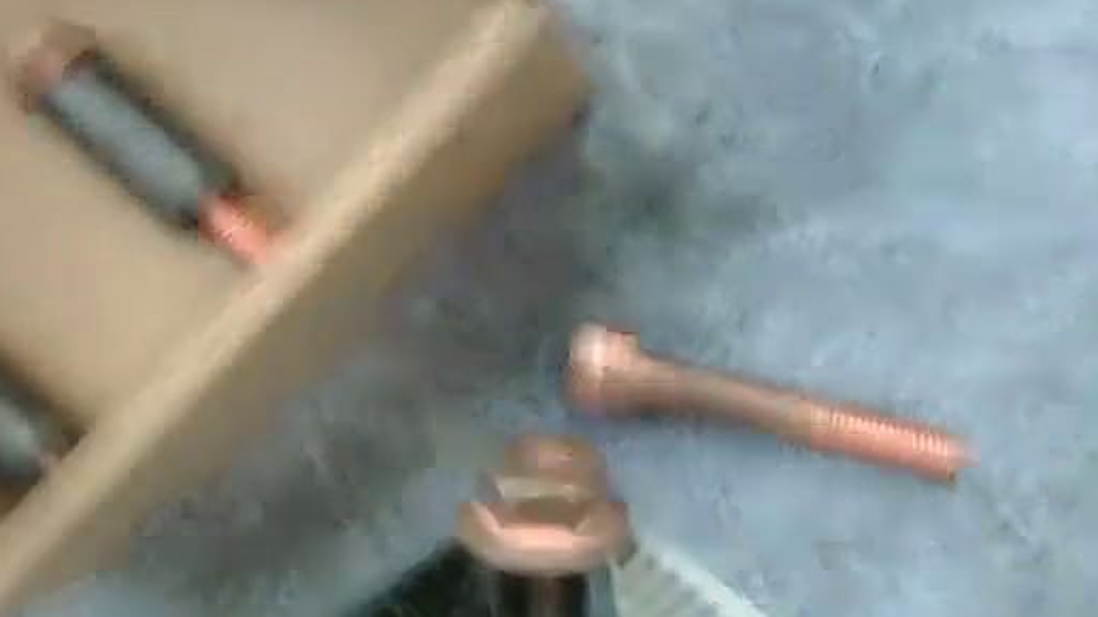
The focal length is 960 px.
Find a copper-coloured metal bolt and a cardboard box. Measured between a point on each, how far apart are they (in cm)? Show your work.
Copper-coloured metal bolt: pixel (618, 377), depth ≈ 19.1 cm
Cardboard box: pixel (381, 75), depth ≈ 20.3 cm
Offset across the image ≈ 8.1 cm
Depth offset = 20.3 - 19.1 = 1.2 cm
Total distance = sqrt(offset across the image^2 + depth offset^2) = sqrt(8.1^2 + 1.2^2) = 8.2 cm
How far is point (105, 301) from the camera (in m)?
0.22
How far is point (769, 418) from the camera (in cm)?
19.2
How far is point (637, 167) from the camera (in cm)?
19.8
